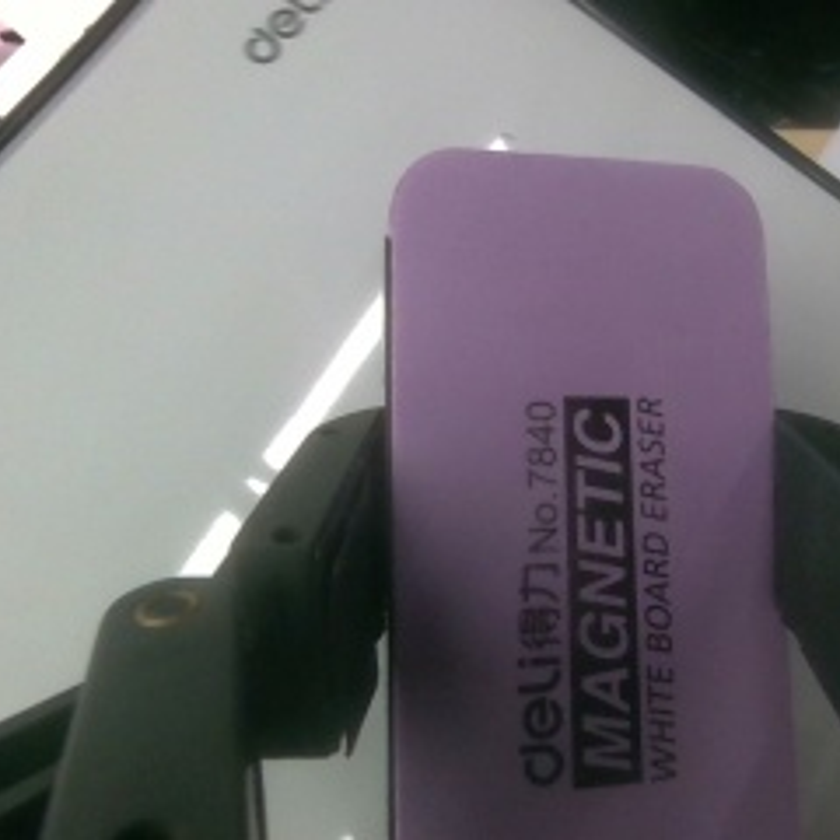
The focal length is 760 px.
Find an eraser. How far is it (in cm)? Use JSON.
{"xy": [593, 719], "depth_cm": 8.3}
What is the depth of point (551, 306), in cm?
8.8
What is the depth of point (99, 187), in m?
0.121
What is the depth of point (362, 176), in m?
0.125
